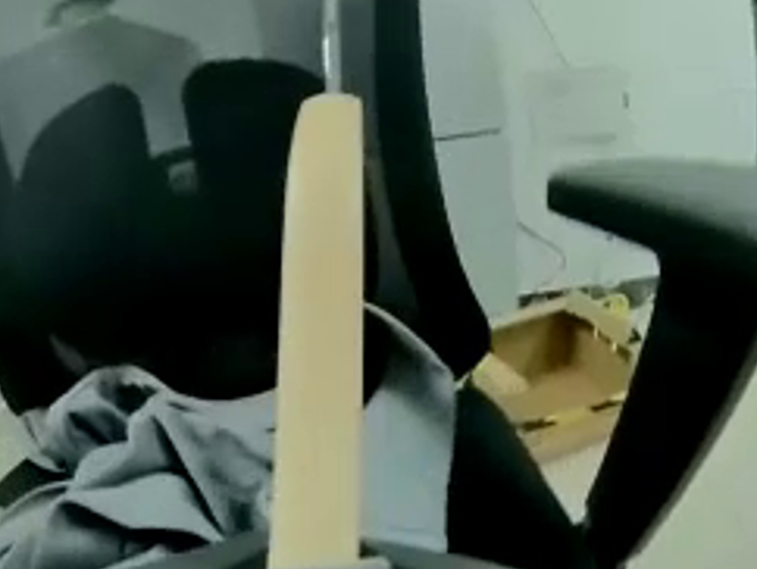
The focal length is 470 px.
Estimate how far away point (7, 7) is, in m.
0.372
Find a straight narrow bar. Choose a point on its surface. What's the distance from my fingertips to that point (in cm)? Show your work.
Where the fingertips would meet: pixel (295, 518), depth ≈ 10.7 cm
Straight narrow bar: pixel (317, 320), depth ≈ 9.0 cm
Ahead = object depth - fingertip depth = 9.0 - 10.7 = -1.7 cm
Right of the fingertips ≈ 0.6 cm
Down from the fingertips ≈ -4.8 cm
Straight-line distance = √(ahead² + right² + down²) = √((-1.7)² + 0.6² + (-4.8)²) = 5.1 cm
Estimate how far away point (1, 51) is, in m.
0.377
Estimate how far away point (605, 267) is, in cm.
135.9
